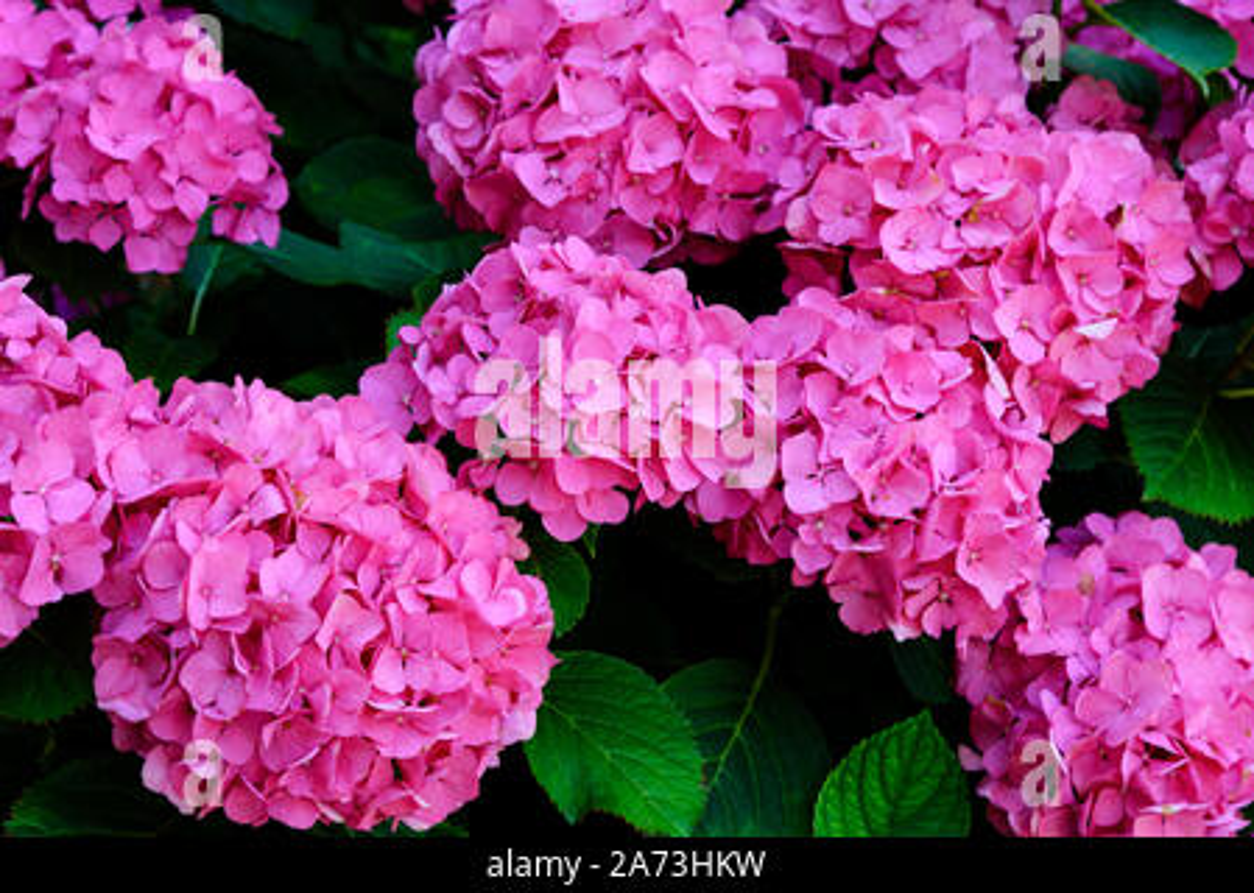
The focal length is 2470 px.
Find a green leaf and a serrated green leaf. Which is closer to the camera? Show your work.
Green leaf: pixel (370, 258), depth ≈ 99.7 cm
Serrated green leaf: pixel (615, 746), depth ≈ 85.6 cm
Compare the depths: 85.6 < 99.7
Answer: serrated green leaf
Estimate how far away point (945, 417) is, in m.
0.83
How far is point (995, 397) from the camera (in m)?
0.85
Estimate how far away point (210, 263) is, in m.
1.09
